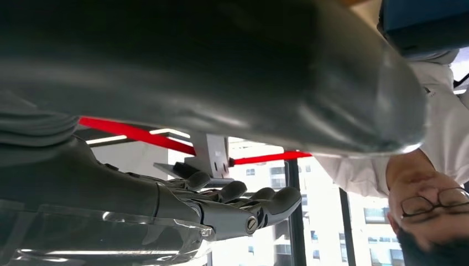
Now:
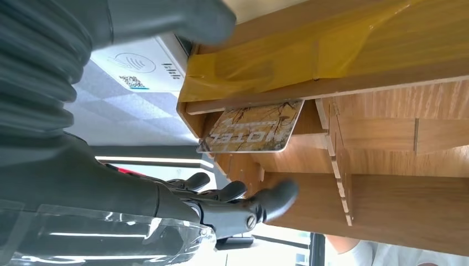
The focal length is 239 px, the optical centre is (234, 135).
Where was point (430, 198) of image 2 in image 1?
out of view
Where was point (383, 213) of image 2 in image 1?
out of view
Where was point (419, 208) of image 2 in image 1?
out of view
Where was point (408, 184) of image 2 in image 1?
out of view
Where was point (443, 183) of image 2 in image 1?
out of view
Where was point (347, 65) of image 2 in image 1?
out of view
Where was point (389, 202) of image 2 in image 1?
out of view
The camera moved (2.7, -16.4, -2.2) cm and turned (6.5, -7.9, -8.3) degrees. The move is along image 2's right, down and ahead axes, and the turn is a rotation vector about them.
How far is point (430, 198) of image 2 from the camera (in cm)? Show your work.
In image 1: out of view, so can't triangulate
Depth by eye ≈ 19.7 cm
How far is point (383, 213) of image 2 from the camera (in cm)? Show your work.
In image 1: out of view, so can't triangulate
Depth by eye ≈ 20.9 cm
